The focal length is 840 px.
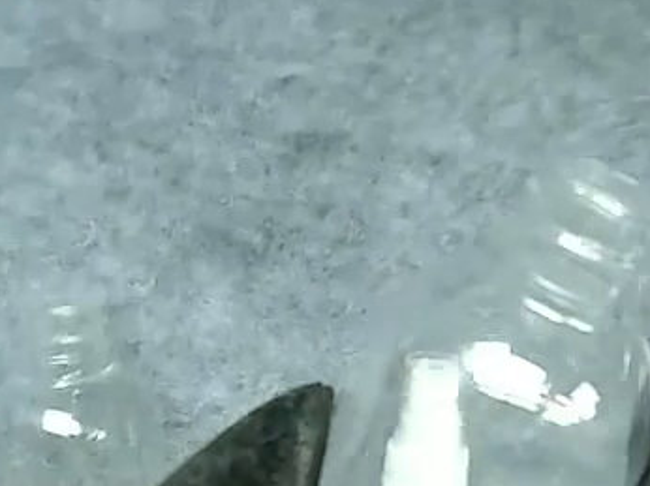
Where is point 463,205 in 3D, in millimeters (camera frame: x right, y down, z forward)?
(34, -9, 209)

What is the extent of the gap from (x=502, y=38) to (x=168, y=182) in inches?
3.56

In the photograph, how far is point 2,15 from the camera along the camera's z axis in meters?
0.218

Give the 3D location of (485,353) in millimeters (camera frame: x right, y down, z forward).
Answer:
(41, 28, 212)

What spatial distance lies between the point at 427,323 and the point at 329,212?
3.8 centimetres

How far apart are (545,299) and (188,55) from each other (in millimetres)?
106

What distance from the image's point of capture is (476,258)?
8.29 inches

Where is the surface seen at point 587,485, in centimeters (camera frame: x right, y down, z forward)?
(6.8, 6.4, 21.5)

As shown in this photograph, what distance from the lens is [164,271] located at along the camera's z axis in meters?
0.226

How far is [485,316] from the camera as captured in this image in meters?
0.211

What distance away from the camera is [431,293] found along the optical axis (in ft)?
0.704

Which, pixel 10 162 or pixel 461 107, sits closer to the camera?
pixel 461 107

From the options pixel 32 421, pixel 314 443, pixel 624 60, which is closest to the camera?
pixel 314 443

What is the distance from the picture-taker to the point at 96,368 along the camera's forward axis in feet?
0.769

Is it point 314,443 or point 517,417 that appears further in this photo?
point 517,417

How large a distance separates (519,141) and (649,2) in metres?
0.044

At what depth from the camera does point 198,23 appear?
21.1cm

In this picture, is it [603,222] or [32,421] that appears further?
[32,421]

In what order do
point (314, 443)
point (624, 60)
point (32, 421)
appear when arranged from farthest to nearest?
1. point (32, 421)
2. point (624, 60)
3. point (314, 443)

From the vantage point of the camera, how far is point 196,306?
0.743ft

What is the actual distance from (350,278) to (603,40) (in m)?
0.086

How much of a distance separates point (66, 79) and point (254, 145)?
4.8cm

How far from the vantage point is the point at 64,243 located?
0.229 m
